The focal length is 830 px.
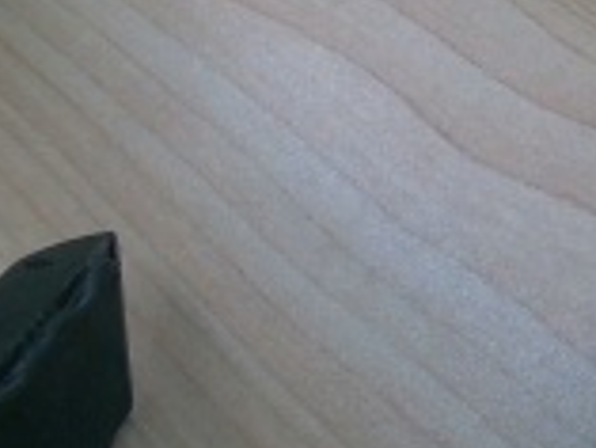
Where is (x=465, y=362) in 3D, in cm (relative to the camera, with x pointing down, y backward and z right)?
(1.8, -10.4, 2.1)

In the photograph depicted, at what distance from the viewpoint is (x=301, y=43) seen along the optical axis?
0.132m

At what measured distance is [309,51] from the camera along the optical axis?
13.1 centimetres

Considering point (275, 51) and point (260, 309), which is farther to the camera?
point (275, 51)

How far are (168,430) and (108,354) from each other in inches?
0.87

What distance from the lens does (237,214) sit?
0.117 m

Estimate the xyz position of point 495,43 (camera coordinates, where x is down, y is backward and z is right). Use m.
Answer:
(-0.029, -0.130, 0.032)

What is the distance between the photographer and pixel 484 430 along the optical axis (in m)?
0.100

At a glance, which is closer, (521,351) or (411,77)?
(521,351)

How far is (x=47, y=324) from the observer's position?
0.073 m

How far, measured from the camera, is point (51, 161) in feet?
0.406

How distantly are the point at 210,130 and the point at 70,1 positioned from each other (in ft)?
0.121

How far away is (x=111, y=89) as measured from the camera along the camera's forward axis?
0.130 metres

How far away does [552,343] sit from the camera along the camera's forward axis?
10.5 centimetres

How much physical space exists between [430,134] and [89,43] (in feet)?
0.186

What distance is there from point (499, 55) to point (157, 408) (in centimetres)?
7.4

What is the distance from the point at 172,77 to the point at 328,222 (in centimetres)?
3.6

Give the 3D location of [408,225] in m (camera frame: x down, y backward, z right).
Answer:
(0.000, -0.115, 0.016)

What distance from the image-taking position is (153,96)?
12.8cm

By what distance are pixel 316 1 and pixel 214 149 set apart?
0.033m
